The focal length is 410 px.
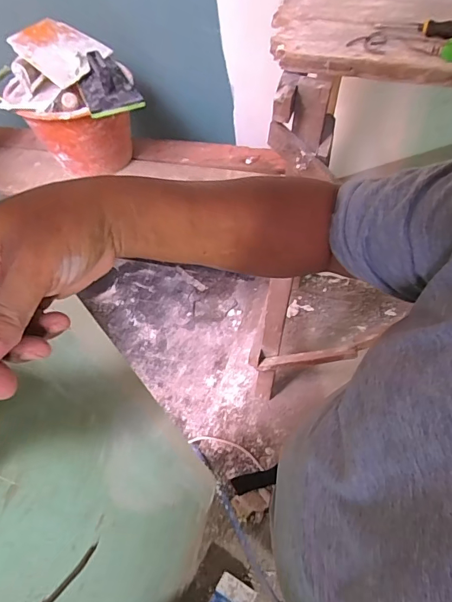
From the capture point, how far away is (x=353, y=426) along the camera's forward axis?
1.002 ft

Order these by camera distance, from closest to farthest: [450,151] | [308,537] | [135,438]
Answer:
[308,537], [135,438], [450,151]

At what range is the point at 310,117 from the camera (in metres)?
0.728

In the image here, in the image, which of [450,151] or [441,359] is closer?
[441,359]

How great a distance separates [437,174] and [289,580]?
1.202 feet

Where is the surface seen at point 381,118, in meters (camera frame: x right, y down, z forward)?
(0.423, -0.491, 1.118)

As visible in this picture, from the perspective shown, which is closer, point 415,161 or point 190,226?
point 190,226

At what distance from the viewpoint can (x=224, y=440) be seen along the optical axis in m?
1.437

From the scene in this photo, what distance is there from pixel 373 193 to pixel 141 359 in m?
1.583

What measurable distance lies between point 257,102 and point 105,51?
0.449 m

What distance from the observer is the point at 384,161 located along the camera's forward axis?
123.7 centimetres

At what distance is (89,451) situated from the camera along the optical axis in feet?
1.698

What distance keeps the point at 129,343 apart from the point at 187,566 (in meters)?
0.981

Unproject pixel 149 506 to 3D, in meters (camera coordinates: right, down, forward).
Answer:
(-0.142, 0.390, 0.774)

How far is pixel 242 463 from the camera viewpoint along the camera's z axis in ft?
4.482

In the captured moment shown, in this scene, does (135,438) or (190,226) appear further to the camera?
(135,438)

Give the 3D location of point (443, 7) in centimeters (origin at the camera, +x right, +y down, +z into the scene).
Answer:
(39.7, -53.2, 75.3)

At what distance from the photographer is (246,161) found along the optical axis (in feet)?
3.703

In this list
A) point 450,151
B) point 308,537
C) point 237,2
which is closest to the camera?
point 308,537

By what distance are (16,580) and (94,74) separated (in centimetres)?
96.0

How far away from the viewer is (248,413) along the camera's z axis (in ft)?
4.824

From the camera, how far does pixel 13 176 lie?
1160 mm

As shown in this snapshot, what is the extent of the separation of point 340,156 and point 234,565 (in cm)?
128.5
